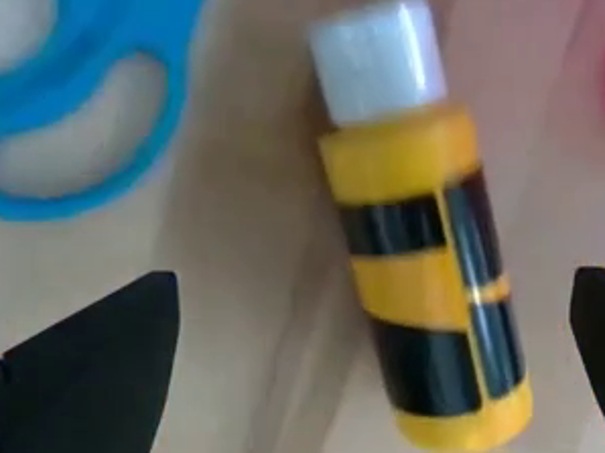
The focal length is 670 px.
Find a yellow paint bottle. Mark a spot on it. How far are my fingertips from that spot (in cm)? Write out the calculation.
Where the fingertips would meet: at (391, 304), depth ≈ 10.9 cm
Yellow paint bottle: at (423, 289), depth ≈ 14.4 cm
Forward = object depth - fingertip depth = 14.4 - 10.9 = 3.5 cm
Right of the fingertips ≈ 1.0 cm
Down from the fingertips ≈ 0.3 cm
Distance = √(forward² + right² + down²) = √(3.5² + 1.0² + 0.3²) = 3.7 cm
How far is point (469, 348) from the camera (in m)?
0.146
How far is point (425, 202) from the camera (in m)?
0.141
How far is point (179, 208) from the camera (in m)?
0.162
